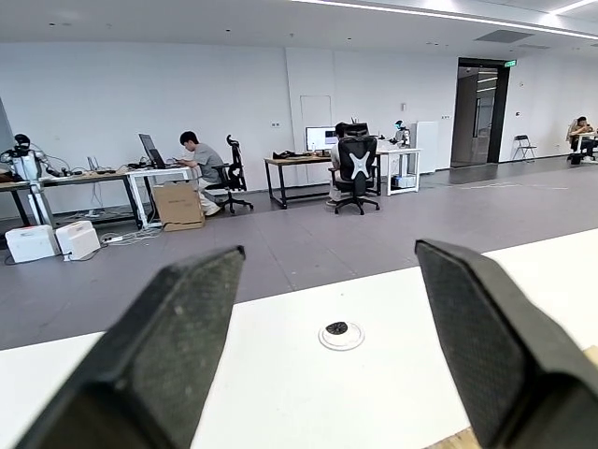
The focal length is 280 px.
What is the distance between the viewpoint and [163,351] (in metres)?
0.06

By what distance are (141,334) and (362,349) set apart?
13.07 inches

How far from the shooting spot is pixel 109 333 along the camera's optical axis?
5.4 centimetres

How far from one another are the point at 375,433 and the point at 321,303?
0.683ft

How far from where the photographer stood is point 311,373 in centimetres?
31.5

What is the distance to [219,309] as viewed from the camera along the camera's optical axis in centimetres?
8.0

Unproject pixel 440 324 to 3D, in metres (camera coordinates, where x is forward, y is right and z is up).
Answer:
(0.080, 0.037, -0.024)

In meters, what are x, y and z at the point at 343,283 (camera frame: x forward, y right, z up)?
(0.495, 0.059, -0.078)

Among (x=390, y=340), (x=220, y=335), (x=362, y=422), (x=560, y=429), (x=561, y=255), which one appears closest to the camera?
(x=560, y=429)

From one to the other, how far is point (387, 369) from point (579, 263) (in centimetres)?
50.0

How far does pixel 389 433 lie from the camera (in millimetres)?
248

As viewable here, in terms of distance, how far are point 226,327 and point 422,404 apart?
0.884 ft

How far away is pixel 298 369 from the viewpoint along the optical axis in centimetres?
32.0

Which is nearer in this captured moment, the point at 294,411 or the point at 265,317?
the point at 294,411

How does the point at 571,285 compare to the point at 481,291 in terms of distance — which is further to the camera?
the point at 571,285

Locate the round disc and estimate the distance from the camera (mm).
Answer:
(340, 335), 371 mm

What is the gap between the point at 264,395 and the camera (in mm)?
290

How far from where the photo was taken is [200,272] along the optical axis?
0.236 feet
